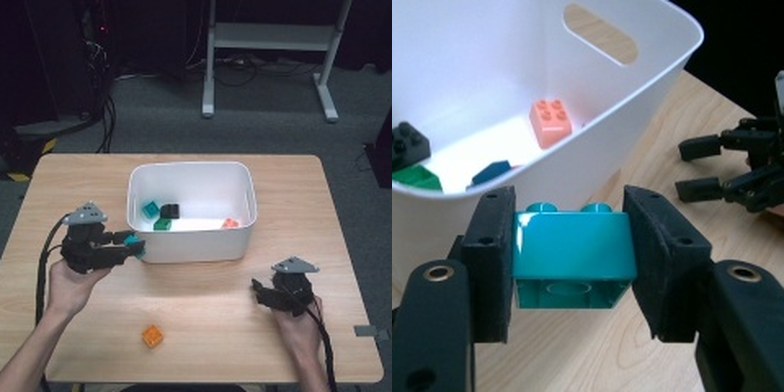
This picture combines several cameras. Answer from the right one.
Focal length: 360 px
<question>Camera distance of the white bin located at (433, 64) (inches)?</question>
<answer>Roughly 11.4 inches.</answer>
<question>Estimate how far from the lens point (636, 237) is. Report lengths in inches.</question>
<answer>Roughly 3.7 inches.</answer>
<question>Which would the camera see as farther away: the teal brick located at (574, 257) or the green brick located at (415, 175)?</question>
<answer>The green brick.</answer>
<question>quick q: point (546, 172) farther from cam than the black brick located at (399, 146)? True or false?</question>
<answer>False.</answer>
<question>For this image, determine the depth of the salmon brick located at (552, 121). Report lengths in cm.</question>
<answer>Roughly 34.8 centimetres.</answer>
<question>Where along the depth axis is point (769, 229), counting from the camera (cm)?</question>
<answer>Roughly 39.1 centimetres.</answer>
